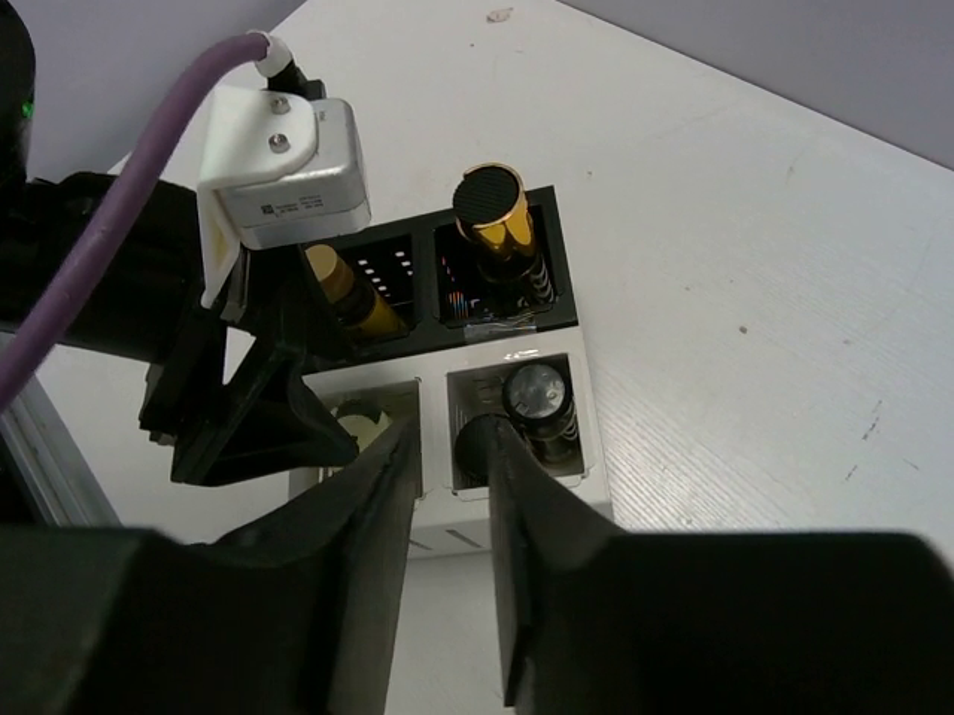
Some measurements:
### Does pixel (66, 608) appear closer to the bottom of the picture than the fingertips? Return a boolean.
True

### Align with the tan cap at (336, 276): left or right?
left

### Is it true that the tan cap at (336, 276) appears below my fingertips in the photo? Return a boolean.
False

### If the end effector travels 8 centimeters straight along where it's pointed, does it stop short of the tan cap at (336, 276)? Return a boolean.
True

